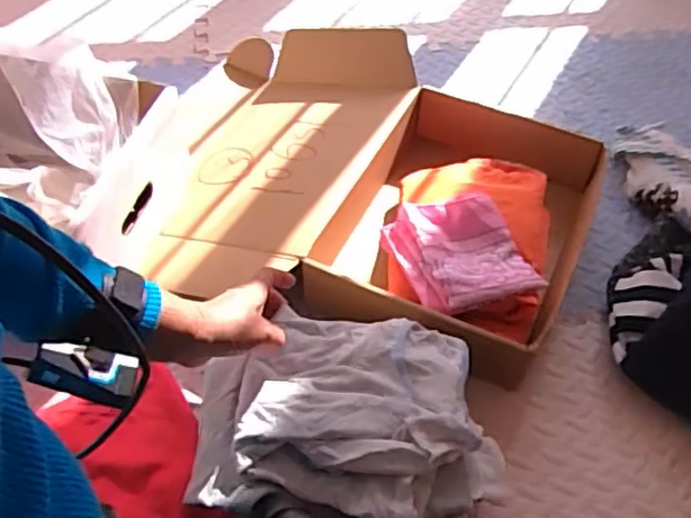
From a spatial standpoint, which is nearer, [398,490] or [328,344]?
[398,490]

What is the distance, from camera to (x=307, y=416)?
0.590 metres

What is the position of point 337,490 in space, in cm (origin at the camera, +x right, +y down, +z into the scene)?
(-0.7, 19.3, 58.4)

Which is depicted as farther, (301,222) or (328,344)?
(301,222)

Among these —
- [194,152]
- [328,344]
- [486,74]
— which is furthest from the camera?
[486,74]

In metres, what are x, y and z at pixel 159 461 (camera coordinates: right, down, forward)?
(-0.182, 0.198, 0.683)

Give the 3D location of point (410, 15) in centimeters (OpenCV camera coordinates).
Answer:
(11.6, -43.7, 125.1)

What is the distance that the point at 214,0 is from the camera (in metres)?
1.271

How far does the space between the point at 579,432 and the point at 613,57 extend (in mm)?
722

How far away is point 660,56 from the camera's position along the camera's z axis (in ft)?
3.882

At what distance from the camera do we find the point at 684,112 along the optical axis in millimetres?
1079

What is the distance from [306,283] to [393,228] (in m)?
0.123

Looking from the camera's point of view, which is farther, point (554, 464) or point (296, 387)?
point (554, 464)

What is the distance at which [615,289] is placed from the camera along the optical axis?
815mm

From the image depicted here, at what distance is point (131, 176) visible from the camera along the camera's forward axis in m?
0.817

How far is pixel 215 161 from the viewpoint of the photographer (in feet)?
3.151

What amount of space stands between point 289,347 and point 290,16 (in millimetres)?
789

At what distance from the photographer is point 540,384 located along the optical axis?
0.772 metres

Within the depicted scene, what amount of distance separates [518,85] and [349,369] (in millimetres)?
683

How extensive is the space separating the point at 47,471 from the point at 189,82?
3.036 feet

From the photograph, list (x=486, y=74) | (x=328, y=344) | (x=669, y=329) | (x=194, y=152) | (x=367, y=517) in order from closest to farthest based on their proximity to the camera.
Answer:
1. (x=367, y=517)
2. (x=328, y=344)
3. (x=669, y=329)
4. (x=194, y=152)
5. (x=486, y=74)

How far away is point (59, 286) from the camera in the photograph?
481 mm

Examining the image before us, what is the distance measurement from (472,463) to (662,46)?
90.6cm
